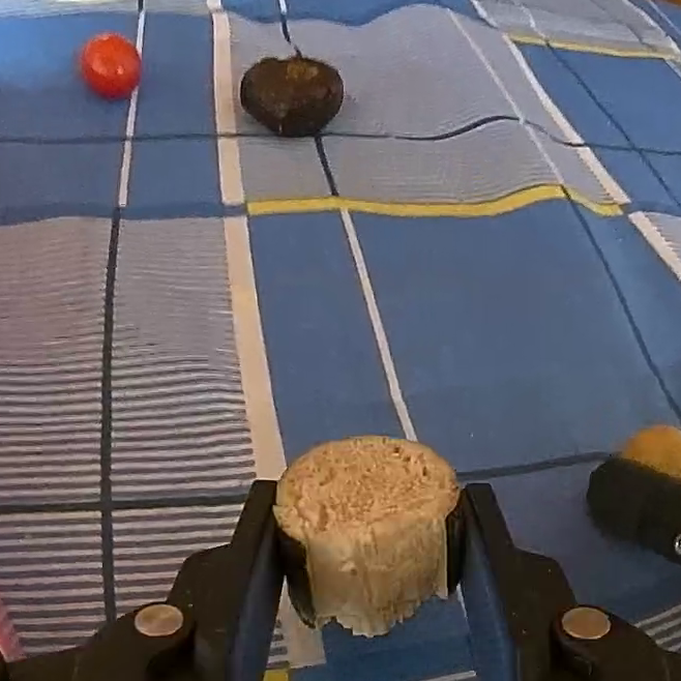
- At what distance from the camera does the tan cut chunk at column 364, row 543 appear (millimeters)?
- 95 mm
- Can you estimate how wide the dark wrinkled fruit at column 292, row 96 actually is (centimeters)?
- 4.2 cm
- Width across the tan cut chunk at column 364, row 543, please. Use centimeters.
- 2.8 cm
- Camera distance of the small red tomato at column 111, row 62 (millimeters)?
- 234 mm
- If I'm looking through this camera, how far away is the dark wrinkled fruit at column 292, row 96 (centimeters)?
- 23.5 cm
